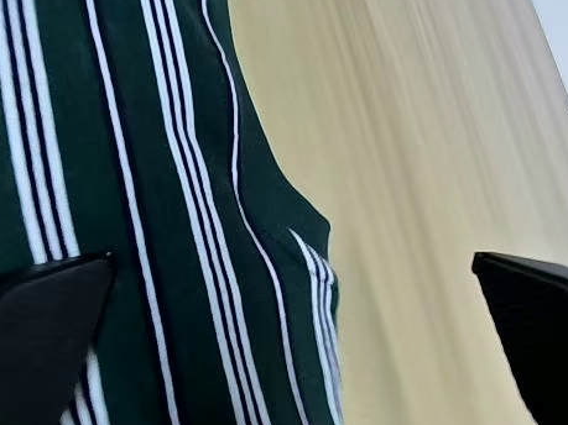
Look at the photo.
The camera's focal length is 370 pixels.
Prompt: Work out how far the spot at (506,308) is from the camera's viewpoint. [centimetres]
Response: 8.0 centimetres

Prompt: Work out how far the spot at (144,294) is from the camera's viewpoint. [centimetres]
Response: 9.9 centimetres

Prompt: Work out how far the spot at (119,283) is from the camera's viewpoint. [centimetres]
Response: 9.6 centimetres

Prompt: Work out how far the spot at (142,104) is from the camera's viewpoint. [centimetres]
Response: 11.3 centimetres

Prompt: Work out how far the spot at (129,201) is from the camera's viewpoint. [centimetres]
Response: 10.3 centimetres

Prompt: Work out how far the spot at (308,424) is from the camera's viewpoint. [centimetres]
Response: 12.1 centimetres

